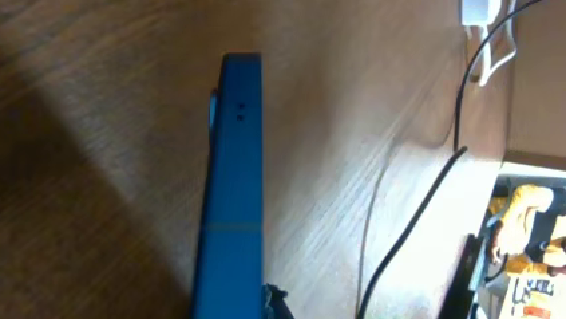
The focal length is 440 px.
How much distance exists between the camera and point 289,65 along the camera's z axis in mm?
188

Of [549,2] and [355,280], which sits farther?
[549,2]

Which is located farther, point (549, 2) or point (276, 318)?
point (549, 2)

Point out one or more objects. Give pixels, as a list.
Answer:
- person (551, 260)

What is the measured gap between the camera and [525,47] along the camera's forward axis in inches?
31.67

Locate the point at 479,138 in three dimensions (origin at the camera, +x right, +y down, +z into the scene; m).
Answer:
(0.267, -0.028, 0.612)

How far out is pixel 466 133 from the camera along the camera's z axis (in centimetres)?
52.7

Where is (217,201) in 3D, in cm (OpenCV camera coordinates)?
(-1.3, 0.8, 8.4)

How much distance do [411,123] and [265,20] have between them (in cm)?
20.3

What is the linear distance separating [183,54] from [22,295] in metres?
0.082

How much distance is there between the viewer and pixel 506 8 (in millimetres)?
647

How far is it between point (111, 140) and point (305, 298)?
149 millimetres

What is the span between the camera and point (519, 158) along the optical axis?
89.0cm

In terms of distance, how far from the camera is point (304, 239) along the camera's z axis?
22.0 centimetres

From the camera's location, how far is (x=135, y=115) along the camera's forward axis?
0.124 meters

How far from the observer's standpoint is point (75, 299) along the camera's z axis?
11.4cm

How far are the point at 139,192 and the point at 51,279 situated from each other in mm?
34

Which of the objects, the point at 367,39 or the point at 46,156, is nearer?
the point at 46,156
